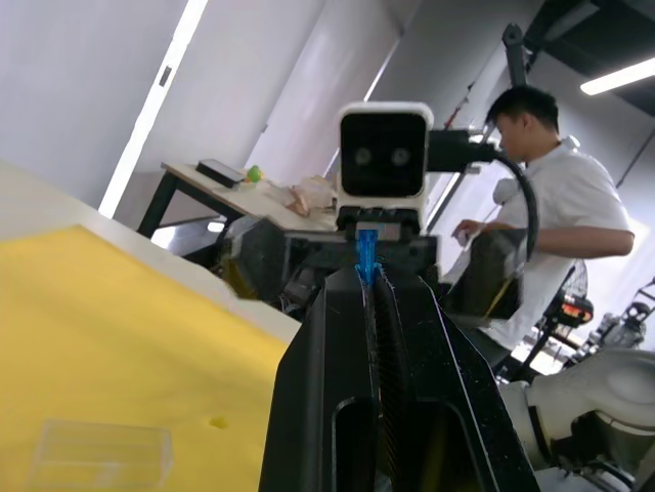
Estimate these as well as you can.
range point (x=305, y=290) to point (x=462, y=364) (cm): 12
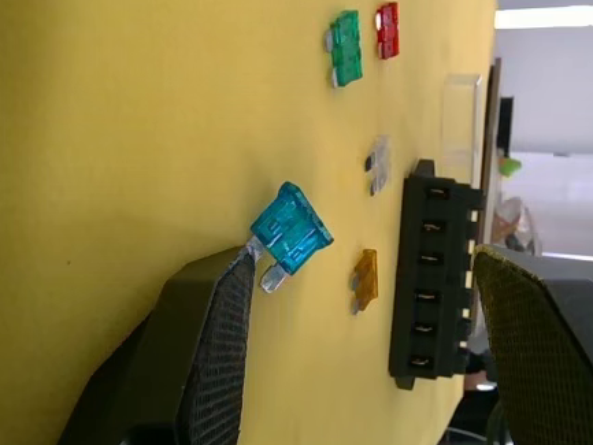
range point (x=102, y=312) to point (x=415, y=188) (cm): 20
